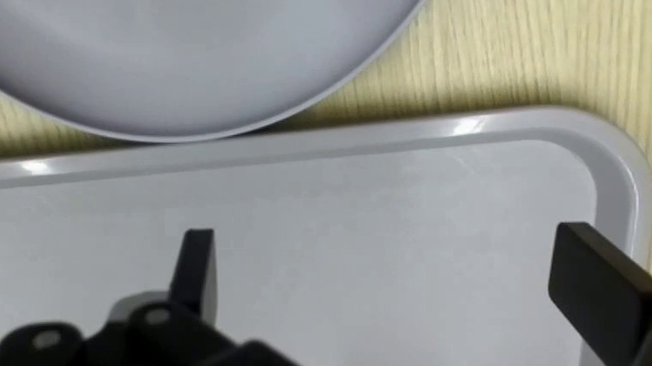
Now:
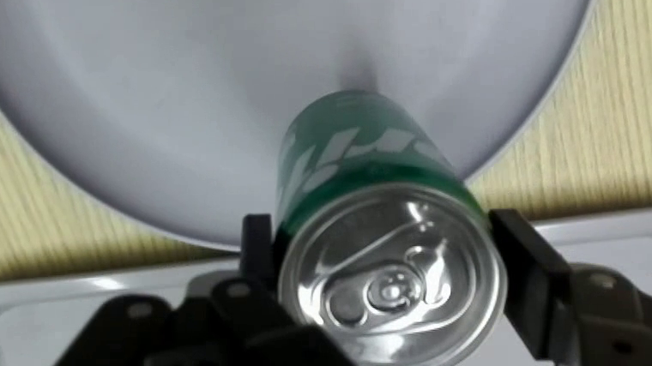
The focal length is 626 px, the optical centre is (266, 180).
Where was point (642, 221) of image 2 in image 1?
[528, 118]
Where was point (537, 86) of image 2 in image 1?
out of view
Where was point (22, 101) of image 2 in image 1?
out of view
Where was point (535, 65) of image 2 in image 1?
out of view
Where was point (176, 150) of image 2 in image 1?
[67, 31]
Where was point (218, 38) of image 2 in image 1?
out of view
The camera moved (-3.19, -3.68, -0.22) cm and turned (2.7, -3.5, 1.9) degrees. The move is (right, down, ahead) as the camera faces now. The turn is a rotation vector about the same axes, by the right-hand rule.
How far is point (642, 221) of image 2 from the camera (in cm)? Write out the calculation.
In image 1: (528, 118)
Lens distortion: small
Without the rotation = (528, 118) rotated by (-2.7, 3.5, -1.9) degrees = (571, 137)
Shift in y = 137 − 221 = -84 px
Pixels from centre = 137 − 180 = -43 px
Depth = (focal length × move down − pixels from centre × move ahead) ÷ shift = (626 × (-3.68) − (-43) × (-0.22)) ÷ (-84) = (-2303.68 − 9.46) ÷ (-84) = -2313.14 ÷ (-84) = 27.5 cm
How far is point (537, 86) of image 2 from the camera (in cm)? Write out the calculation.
In image 1: out of view, so can't triangulate
Depth by eye ≈ 25.8 cm
